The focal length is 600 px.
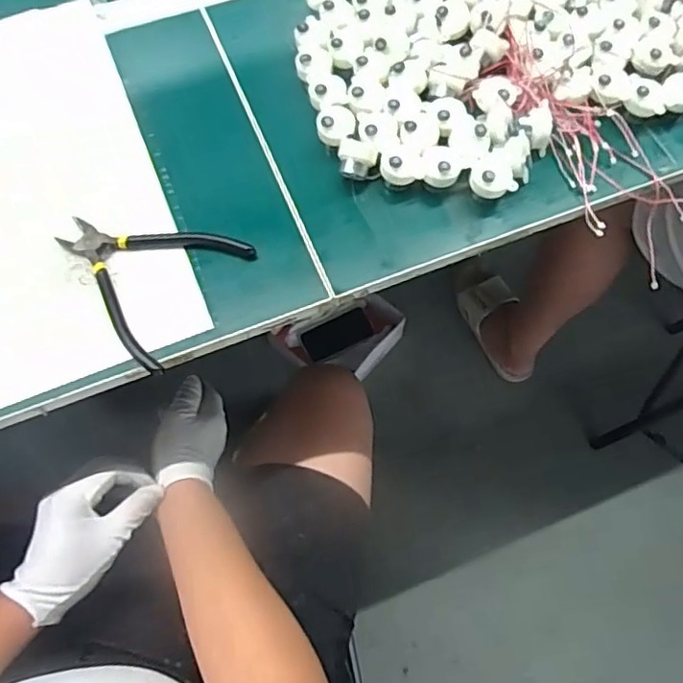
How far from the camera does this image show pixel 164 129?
0.534 meters

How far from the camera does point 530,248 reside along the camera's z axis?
3.539 ft

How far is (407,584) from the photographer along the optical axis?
1.058 metres

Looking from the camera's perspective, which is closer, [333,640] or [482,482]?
[333,640]

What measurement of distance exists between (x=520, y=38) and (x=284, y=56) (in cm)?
21.7

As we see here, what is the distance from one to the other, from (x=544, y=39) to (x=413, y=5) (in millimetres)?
121

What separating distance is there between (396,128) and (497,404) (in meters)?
0.786

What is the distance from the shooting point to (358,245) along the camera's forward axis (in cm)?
49.1

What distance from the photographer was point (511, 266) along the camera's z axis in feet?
3.623

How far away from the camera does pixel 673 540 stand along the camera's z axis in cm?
104.5

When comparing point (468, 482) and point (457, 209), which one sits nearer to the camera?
point (457, 209)

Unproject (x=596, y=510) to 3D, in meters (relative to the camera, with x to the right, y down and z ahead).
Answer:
(0.460, 0.306, 1.077)

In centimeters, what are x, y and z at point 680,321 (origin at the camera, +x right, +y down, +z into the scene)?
(60.9, -3.5, 107.0)

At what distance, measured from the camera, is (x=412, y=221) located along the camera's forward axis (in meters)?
0.493

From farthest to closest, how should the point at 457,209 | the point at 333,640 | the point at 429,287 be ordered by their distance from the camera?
the point at 429,287
the point at 333,640
the point at 457,209

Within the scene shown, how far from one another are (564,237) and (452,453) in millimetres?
452

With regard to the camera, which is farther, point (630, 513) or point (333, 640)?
point (630, 513)

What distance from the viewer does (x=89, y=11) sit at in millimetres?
562

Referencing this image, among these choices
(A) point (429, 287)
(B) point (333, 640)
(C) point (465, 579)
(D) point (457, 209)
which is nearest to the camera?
(D) point (457, 209)

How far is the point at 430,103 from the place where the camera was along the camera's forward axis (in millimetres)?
502

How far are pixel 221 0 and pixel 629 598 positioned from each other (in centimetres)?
108.2

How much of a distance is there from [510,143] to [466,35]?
12.3 centimetres

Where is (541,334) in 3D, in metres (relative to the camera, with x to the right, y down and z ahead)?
(0.375, -0.013, 1.117)
